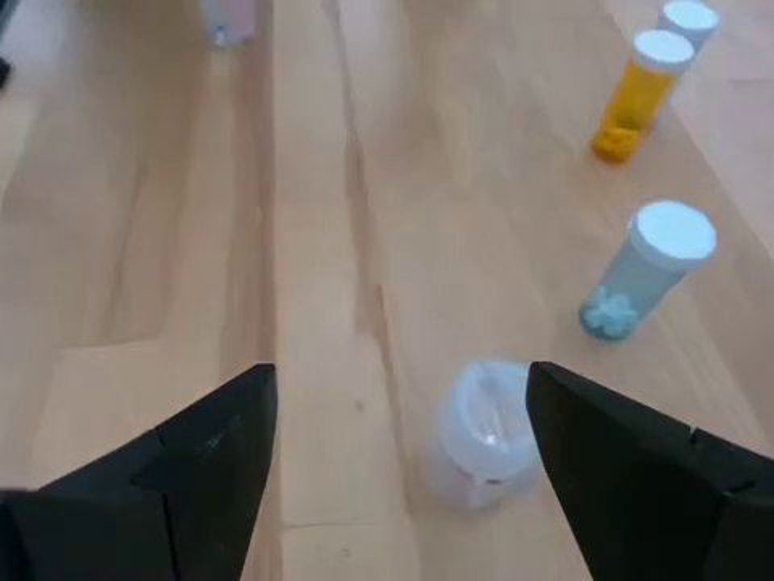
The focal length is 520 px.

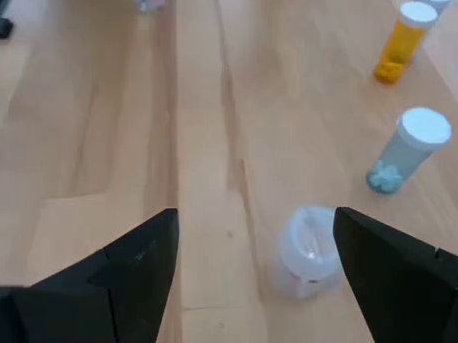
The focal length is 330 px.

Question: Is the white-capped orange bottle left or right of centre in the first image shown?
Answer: Right

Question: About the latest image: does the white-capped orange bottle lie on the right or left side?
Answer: Right

